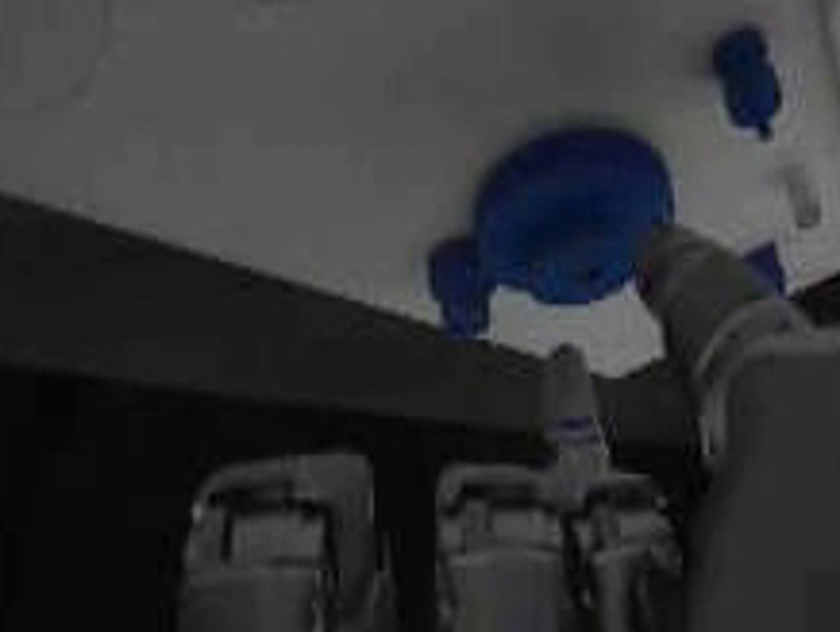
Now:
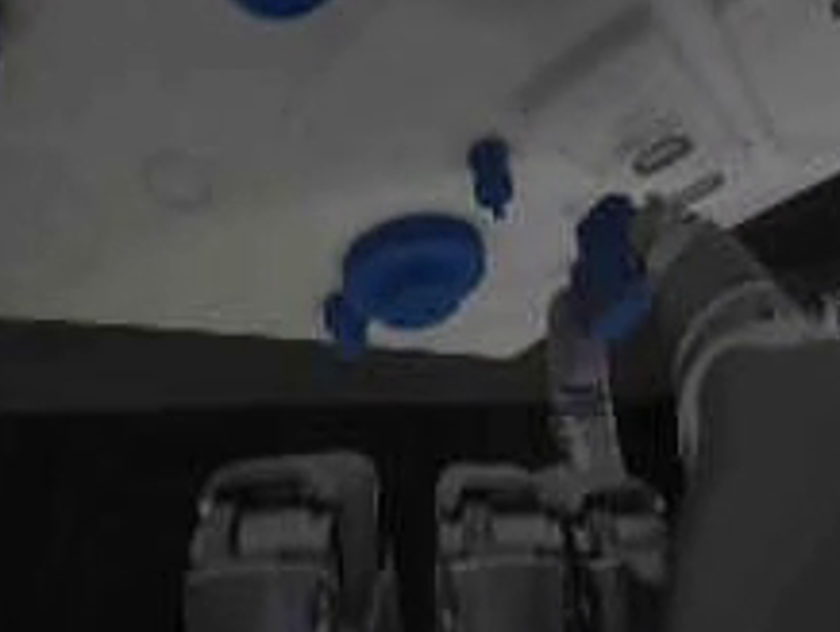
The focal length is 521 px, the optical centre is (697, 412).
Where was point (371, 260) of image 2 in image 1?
[522, 190]
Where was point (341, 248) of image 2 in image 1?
[480, 165]
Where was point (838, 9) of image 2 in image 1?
out of view
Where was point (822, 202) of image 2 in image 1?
out of view
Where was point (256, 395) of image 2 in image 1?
[297, 389]
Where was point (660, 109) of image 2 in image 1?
out of view
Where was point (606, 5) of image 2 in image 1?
out of view
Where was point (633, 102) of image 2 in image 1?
out of view
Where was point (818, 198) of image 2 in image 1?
out of view
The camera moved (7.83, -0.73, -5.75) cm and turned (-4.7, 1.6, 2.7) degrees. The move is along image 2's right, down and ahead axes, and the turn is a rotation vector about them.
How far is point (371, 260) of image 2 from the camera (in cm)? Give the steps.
Match in image 1: (522, 190)
Lens distortion: too large to triangulate
Depth ≈ 17.5 cm
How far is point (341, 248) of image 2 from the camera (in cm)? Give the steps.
Match in image 1: (480, 165)
Lens distortion: too large to triangulate
Depth ≈ 17.4 cm
